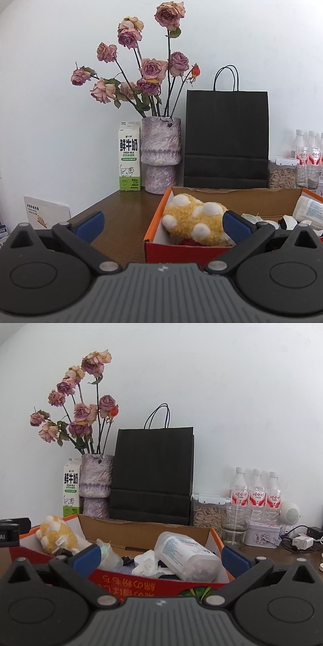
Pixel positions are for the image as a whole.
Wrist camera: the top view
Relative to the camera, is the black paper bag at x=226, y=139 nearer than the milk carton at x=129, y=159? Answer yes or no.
yes

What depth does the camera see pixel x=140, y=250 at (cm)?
approx. 27.4 centimeters

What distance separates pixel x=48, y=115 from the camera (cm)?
approx. 79.2 centimeters

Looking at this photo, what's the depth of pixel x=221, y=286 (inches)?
approx. 1.8 inches

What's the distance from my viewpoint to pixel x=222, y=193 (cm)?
approx. 37.8 centimeters

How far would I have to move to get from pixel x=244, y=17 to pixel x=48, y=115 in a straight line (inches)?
approx. 39.5 inches

